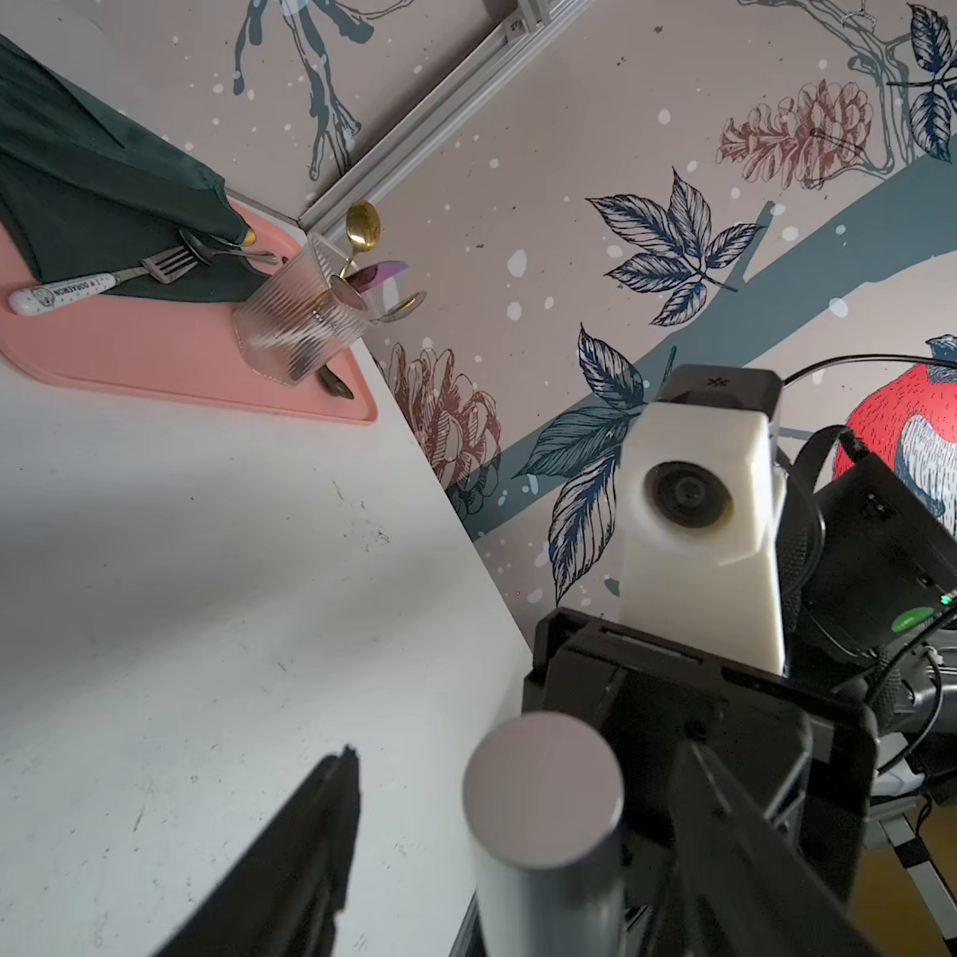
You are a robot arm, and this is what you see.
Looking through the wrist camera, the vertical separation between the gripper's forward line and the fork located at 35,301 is 2.3 cm up.
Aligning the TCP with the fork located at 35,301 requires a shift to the left.
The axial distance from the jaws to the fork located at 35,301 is 28.6 cm.
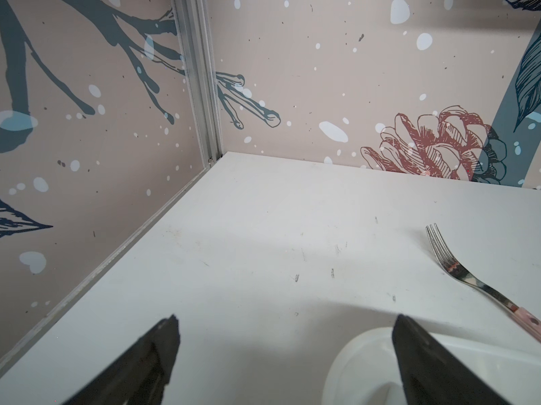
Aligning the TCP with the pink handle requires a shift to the right.
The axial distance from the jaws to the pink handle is 6.7 cm.
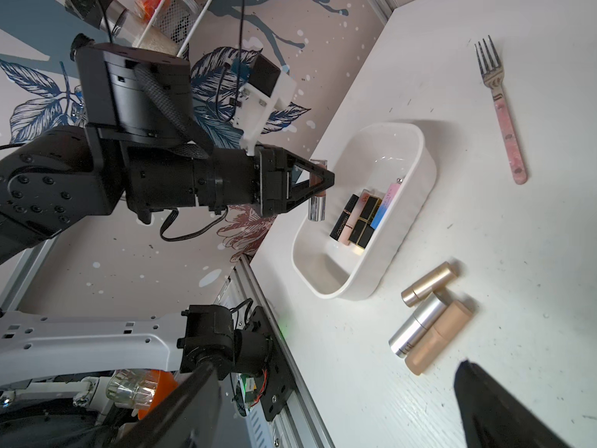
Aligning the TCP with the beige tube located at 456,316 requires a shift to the right.
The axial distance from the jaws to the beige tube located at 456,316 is 13.0 cm.
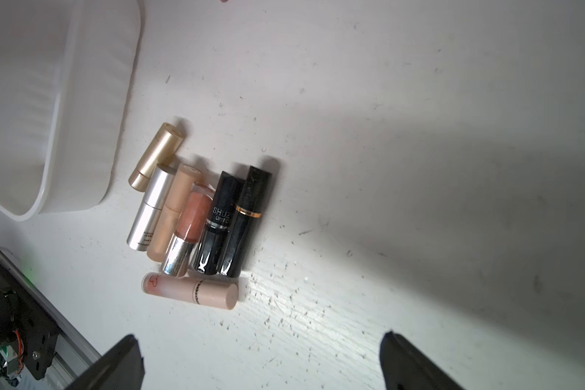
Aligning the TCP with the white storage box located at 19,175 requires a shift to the left.
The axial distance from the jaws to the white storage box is 21.0 cm.
